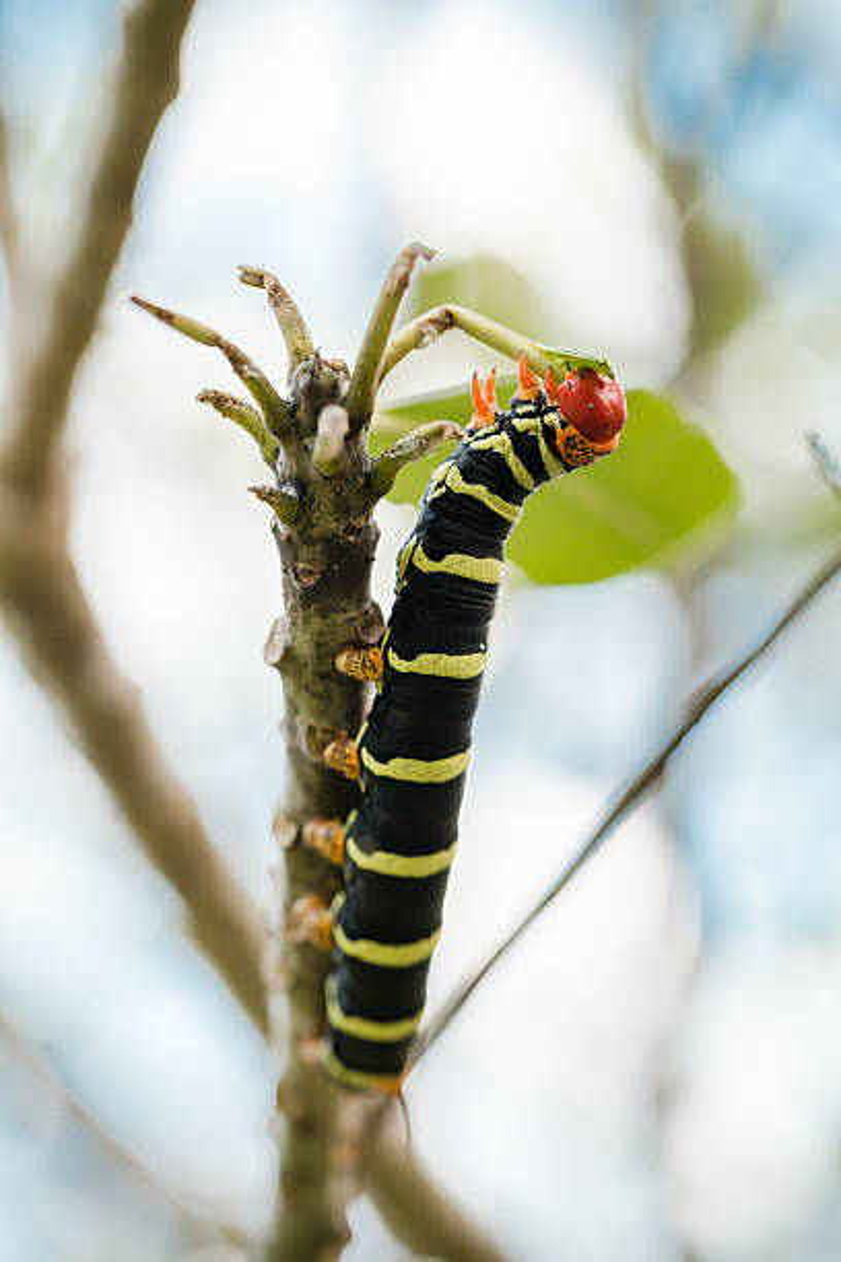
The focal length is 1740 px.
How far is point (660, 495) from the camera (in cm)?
27.2
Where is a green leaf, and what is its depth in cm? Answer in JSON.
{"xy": [602, 497], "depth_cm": 27.7}
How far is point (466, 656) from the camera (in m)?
0.283
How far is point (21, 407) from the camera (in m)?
0.312
